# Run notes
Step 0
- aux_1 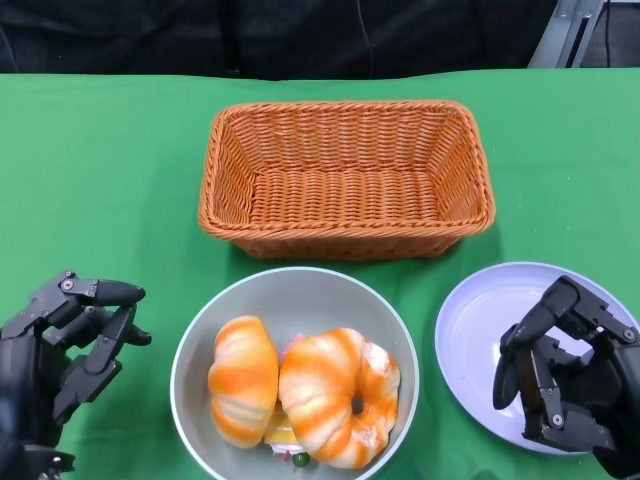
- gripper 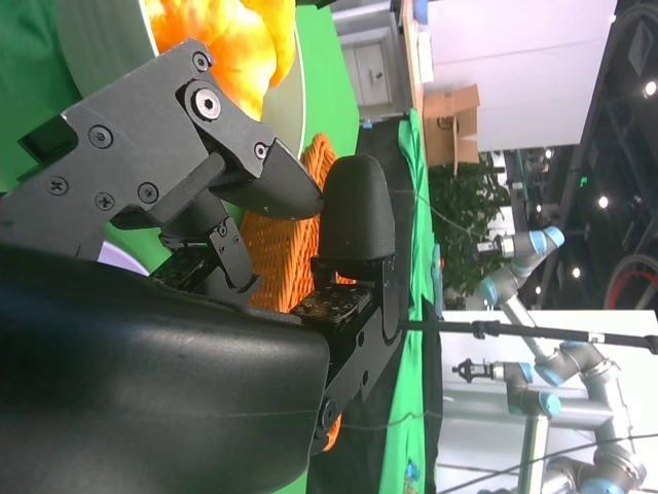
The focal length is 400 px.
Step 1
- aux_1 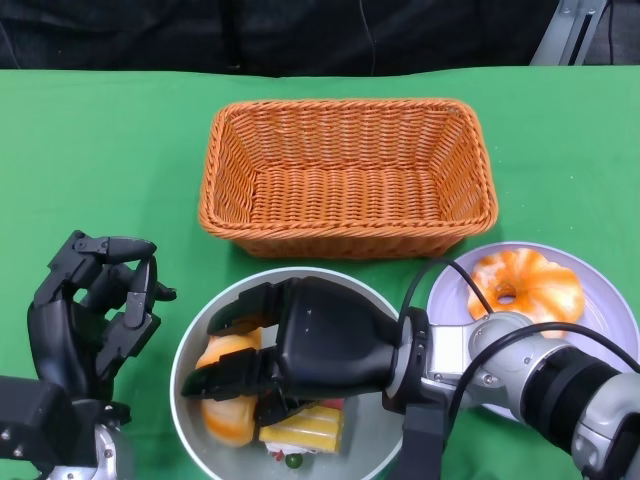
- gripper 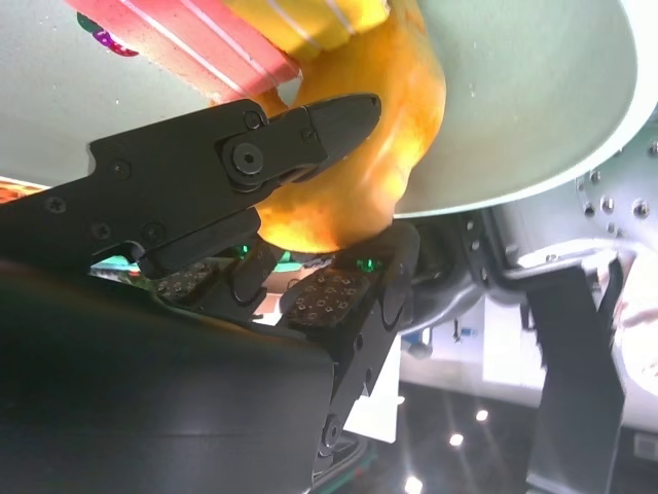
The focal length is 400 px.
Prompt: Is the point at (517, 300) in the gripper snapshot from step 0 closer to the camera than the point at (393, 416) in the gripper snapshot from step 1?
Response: Yep.

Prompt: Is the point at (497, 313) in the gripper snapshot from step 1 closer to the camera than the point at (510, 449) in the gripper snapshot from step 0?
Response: Nope.

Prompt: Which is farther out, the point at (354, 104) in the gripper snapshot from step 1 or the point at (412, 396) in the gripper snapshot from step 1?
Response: The point at (412, 396) in the gripper snapshot from step 1.

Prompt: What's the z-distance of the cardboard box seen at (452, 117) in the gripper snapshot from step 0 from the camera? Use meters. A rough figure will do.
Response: 2.4 meters.

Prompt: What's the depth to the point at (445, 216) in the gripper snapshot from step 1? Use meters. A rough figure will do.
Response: 0.2 meters.

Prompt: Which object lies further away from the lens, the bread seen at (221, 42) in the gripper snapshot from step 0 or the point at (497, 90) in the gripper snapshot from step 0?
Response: The point at (497, 90) in the gripper snapshot from step 0.

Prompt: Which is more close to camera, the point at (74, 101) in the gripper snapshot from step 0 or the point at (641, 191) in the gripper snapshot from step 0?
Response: The point at (74, 101) in the gripper snapshot from step 0.

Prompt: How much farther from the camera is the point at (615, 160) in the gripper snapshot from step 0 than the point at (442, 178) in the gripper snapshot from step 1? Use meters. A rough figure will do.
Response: 4.8 meters.

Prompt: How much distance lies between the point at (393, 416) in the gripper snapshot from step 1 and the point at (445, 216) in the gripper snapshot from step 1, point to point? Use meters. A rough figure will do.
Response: 2.4 meters.

